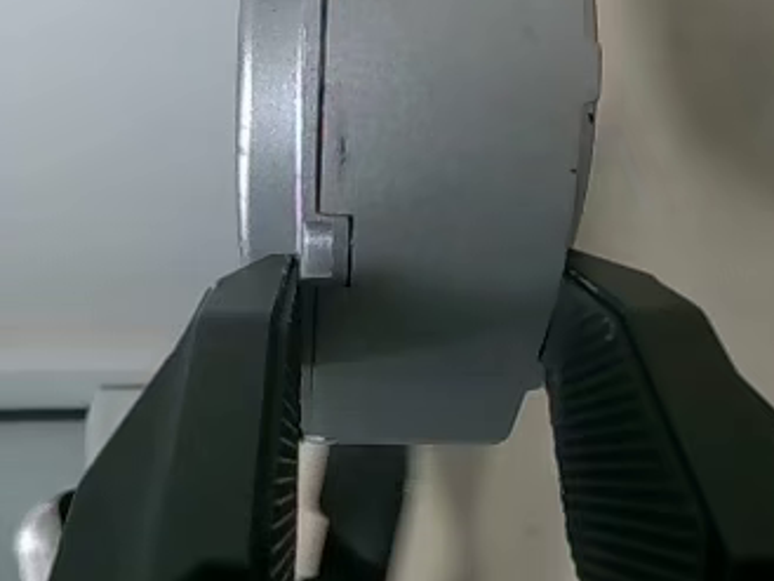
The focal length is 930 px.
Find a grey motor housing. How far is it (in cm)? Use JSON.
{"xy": [422, 62], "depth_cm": 8.6}
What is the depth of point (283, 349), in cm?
7.4
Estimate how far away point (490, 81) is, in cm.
8.6
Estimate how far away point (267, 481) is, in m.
0.062
